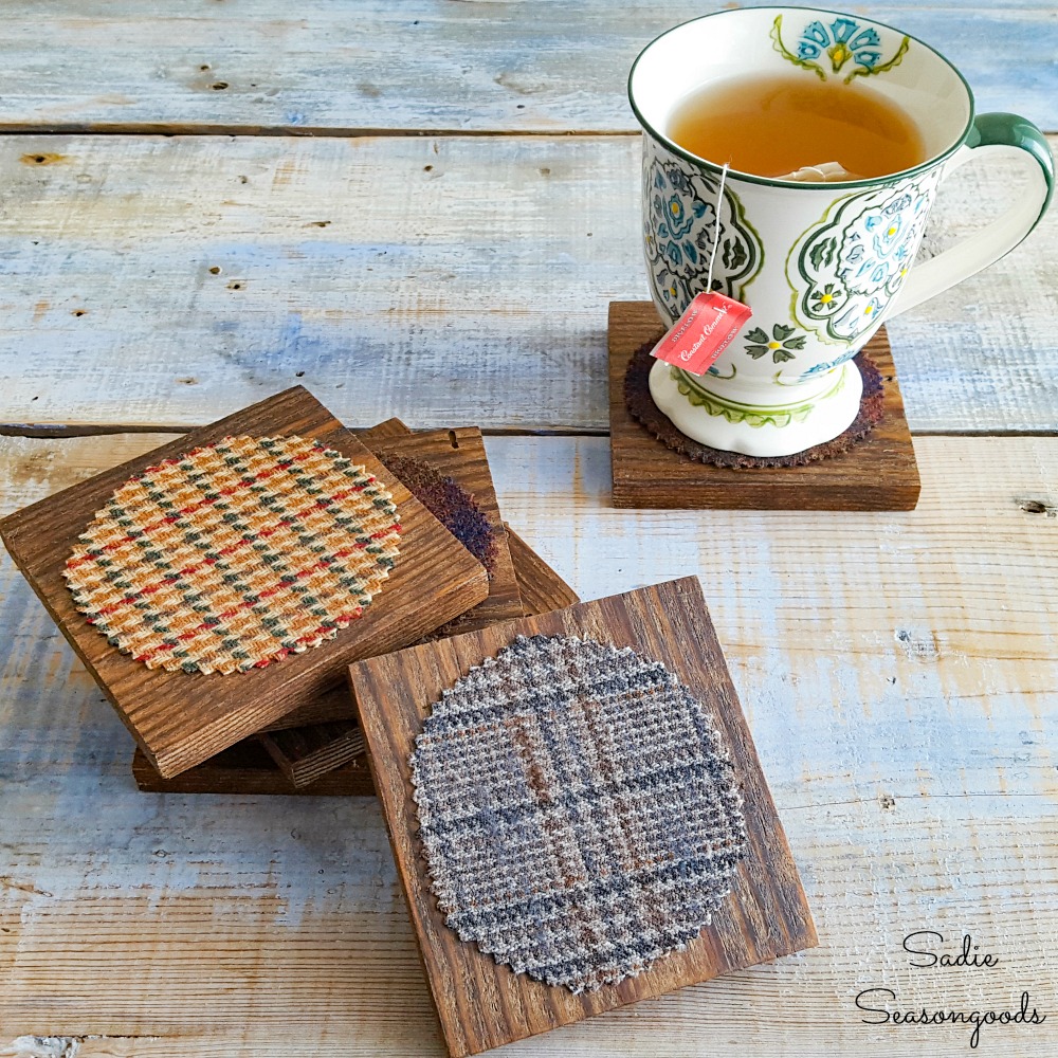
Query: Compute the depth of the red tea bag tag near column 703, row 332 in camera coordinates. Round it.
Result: 49 centimeters.
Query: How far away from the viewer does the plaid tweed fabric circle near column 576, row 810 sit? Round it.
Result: 43 centimeters.
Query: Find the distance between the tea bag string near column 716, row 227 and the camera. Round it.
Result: 47 centimeters.
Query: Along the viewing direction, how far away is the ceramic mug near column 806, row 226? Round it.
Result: 46 centimeters.
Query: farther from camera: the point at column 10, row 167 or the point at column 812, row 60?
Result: The point at column 10, row 167.
